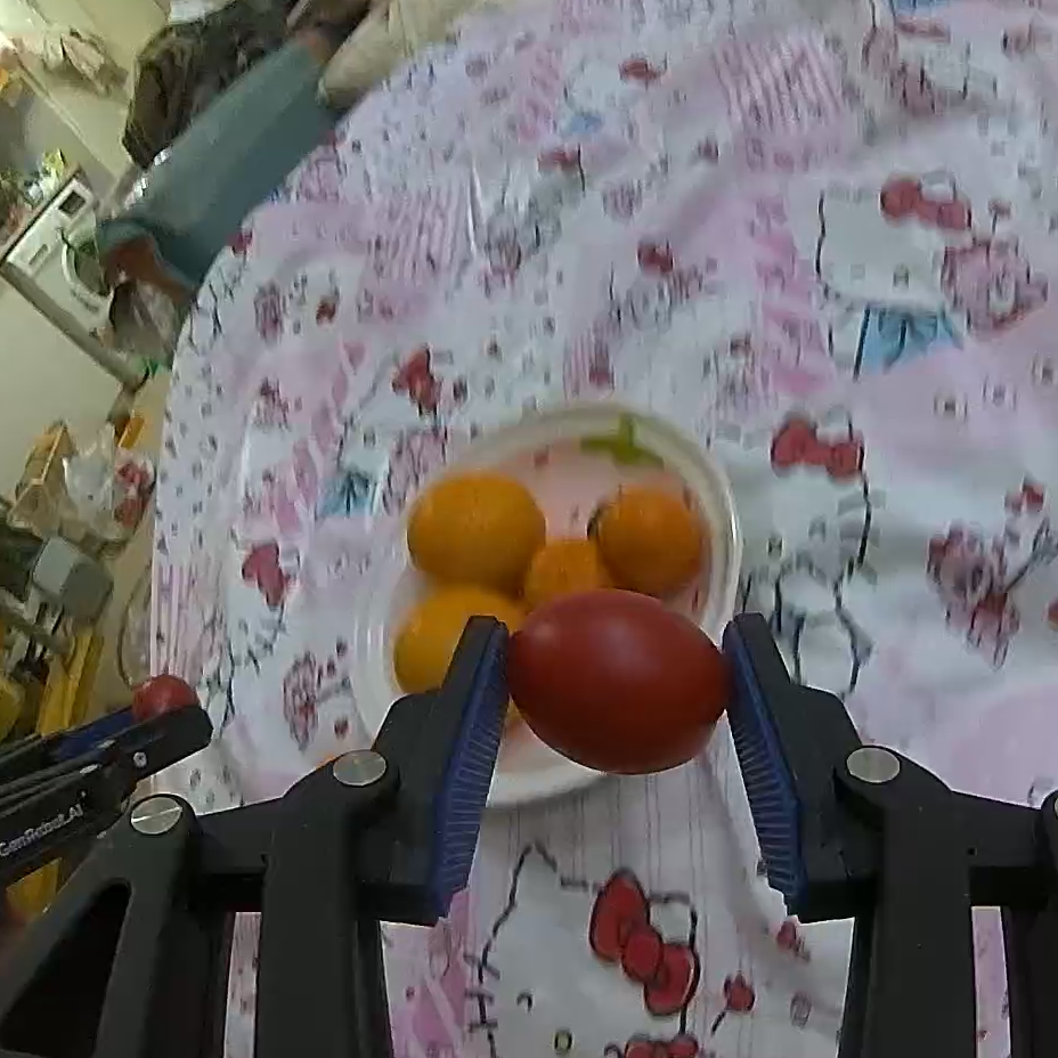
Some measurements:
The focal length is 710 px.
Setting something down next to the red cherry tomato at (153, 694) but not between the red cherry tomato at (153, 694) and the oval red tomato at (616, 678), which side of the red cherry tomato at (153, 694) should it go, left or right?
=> left
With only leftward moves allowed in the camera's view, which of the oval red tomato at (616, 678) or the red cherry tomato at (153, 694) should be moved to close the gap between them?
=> the oval red tomato
